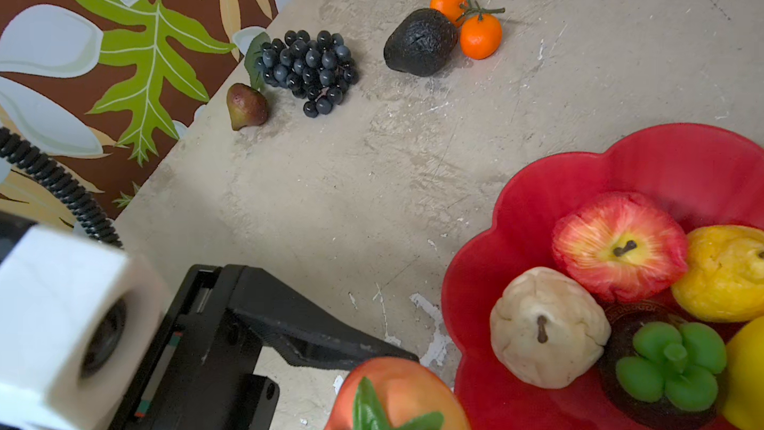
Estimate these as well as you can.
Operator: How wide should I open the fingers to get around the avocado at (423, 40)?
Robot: 6.1 cm
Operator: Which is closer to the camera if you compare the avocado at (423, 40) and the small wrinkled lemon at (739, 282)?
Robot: the small wrinkled lemon
